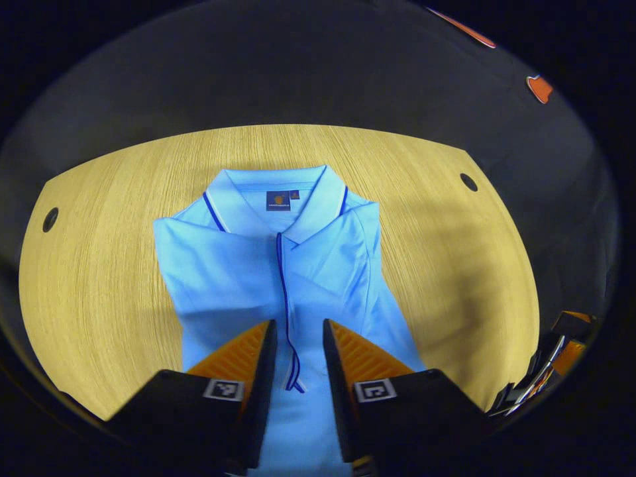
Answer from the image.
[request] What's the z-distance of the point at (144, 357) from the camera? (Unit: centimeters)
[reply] The camera is 13.7 cm from the point at (144, 357).
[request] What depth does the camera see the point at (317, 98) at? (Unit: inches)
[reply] It's roughly 11.4 in from the lens.
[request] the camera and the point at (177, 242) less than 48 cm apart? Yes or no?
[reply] Yes.
